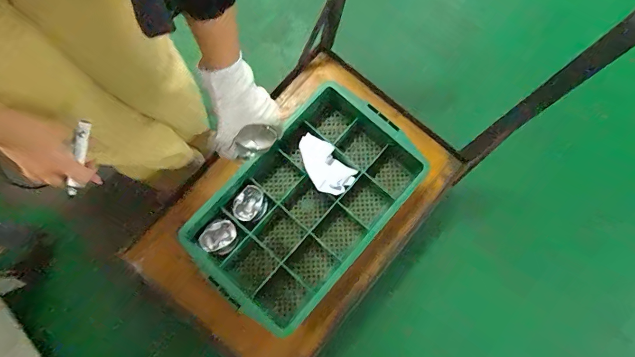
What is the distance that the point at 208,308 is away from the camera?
0.986 m

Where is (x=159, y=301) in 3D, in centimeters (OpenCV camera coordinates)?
(-40.8, 31.6, 97.4)

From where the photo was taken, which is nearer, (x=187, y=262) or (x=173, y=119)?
(x=173, y=119)

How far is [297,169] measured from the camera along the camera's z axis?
36.94 inches

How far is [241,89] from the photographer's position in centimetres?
47.5

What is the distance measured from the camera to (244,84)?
474 millimetres

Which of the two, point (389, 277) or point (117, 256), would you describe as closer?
point (117, 256)

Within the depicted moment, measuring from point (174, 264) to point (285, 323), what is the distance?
36.4cm

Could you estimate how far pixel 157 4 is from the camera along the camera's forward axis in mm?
374

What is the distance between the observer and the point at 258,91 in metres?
0.533

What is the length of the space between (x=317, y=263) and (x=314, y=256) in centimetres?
1.8

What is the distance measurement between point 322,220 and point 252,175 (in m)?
0.202

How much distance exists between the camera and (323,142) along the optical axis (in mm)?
907

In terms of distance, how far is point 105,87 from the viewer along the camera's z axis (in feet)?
2.088

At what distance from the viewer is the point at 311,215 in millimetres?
931

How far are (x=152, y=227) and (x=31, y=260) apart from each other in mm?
268

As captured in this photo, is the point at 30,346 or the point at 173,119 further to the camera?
the point at 30,346

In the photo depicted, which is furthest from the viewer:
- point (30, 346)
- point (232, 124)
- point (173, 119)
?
point (30, 346)

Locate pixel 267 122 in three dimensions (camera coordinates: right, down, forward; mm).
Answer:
(-73, -82, 555)

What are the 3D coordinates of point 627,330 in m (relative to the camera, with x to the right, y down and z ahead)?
(0.602, 0.296, 0.734)

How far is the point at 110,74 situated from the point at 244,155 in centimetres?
28.3

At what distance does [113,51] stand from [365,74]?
25.22 inches

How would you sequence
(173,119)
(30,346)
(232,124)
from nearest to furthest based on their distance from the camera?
(232,124)
(173,119)
(30,346)
